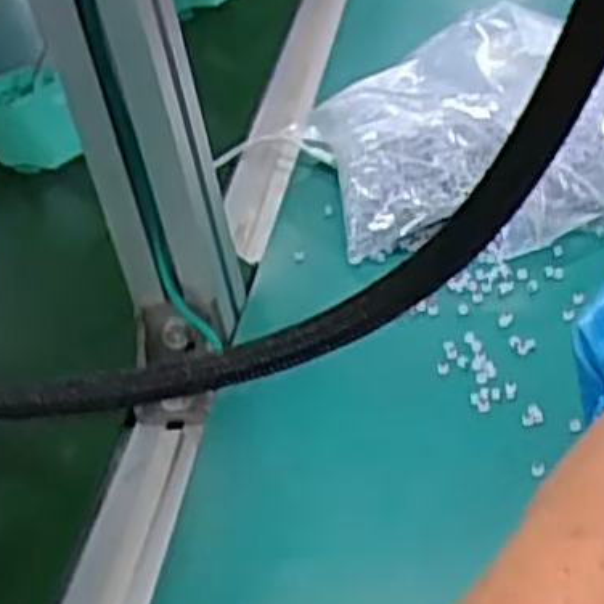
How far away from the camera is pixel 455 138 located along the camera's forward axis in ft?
1.931

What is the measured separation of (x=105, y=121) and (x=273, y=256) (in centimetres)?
15.1

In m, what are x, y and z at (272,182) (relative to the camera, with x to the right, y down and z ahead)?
(-0.017, -0.073, 0.674)

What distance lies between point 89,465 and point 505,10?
38.1 cm

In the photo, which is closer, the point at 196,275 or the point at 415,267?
the point at 415,267

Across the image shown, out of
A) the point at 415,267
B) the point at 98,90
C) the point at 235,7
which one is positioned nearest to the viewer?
the point at 415,267

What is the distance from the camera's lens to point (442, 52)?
25.78 inches

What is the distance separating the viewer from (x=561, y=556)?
239mm

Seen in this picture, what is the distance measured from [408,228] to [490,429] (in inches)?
5.91

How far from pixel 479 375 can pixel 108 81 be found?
200 millimetres

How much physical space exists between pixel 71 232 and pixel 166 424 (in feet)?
0.823

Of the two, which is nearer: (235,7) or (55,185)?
(55,185)

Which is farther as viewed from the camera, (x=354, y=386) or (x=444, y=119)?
(x=444, y=119)

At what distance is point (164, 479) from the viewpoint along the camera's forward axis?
0.457 meters

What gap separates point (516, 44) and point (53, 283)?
1.119 ft

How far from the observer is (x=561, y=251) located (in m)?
0.546

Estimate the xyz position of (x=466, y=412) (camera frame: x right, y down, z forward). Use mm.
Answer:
(72, 48, 459)

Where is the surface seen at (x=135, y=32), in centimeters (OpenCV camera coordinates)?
(-6.4, -10.5, 44.0)

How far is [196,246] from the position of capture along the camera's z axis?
484mm

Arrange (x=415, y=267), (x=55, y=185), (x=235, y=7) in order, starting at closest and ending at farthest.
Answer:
(x=415, y=267), (x=55, y=185), (x=235, y=7)

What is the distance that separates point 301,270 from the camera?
0.569 metres

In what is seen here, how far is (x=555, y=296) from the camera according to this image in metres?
0.523

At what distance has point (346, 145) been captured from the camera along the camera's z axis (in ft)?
2.021
